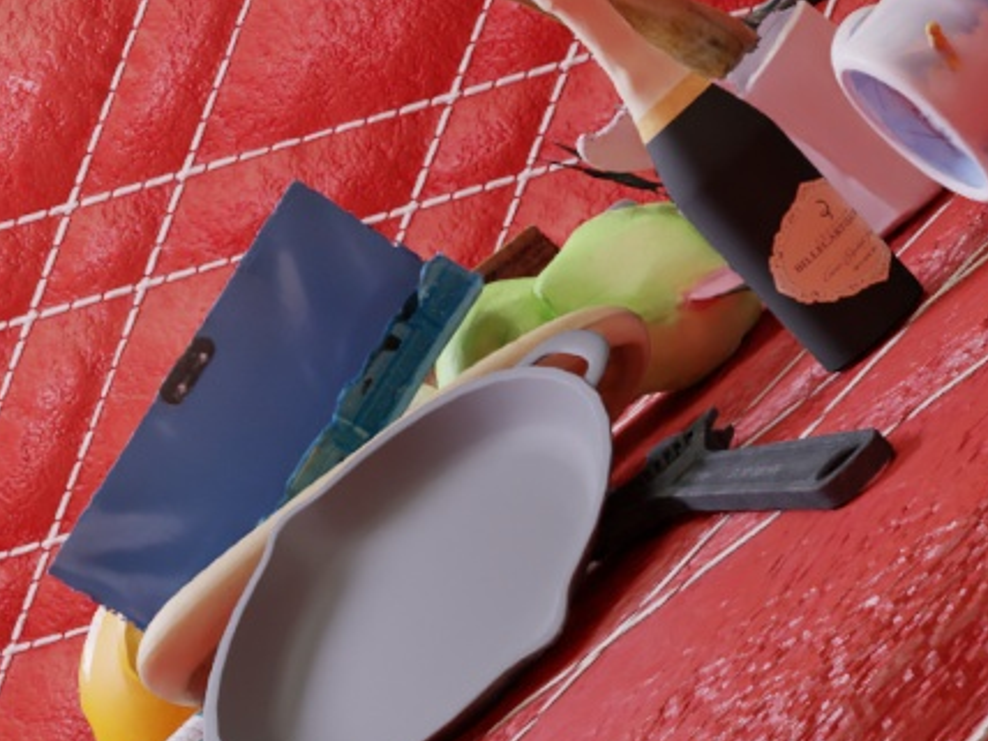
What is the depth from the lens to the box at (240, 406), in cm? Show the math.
Edge pixels: (385, 239), (134, 626)
Real span parallel to the image plane ≈ 21.6 cm
Apparent span = √((385 - 134)² + (626 - 239)²) = 461 px
Focal length ≈ 2120 px
Depth = focal length × real span / apparent span = 2120 × 21.6 / 461 = 99.3 cm
